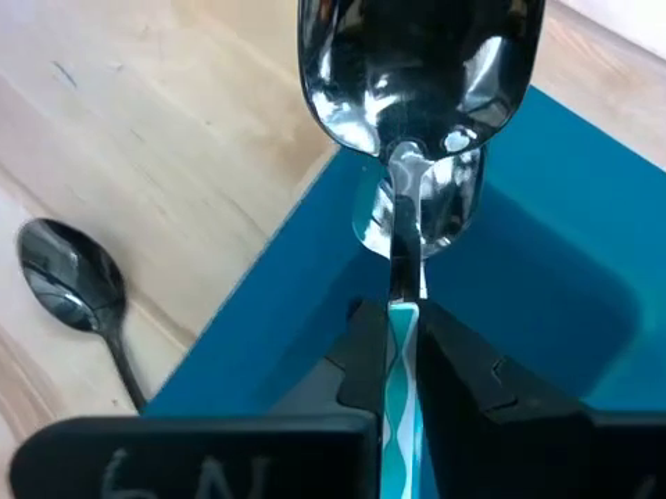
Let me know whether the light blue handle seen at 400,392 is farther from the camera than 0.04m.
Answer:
Yep
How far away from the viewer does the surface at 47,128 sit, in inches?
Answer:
9.0in
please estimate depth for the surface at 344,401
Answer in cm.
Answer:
6.1cm
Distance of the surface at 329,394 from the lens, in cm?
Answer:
6.2cm
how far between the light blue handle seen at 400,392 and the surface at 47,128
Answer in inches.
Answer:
8.7in
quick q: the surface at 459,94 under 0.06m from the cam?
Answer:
Nope
